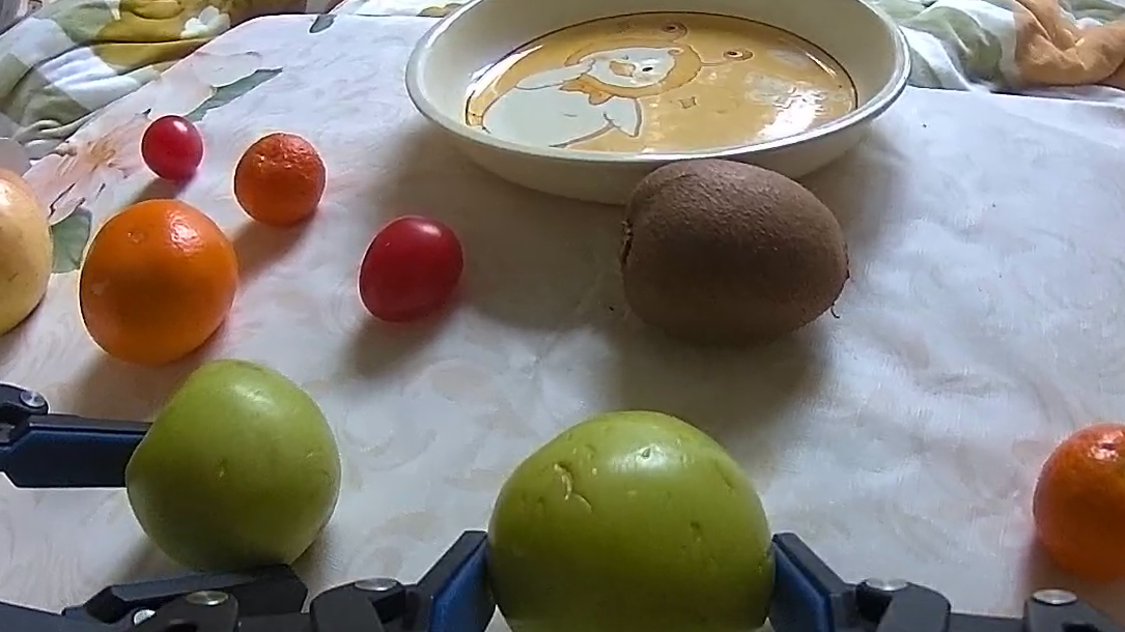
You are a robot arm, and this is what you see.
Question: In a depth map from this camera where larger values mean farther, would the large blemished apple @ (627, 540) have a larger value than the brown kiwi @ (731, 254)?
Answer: No

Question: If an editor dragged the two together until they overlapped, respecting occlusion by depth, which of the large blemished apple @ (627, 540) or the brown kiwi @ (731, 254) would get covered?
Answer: The brown kiwi

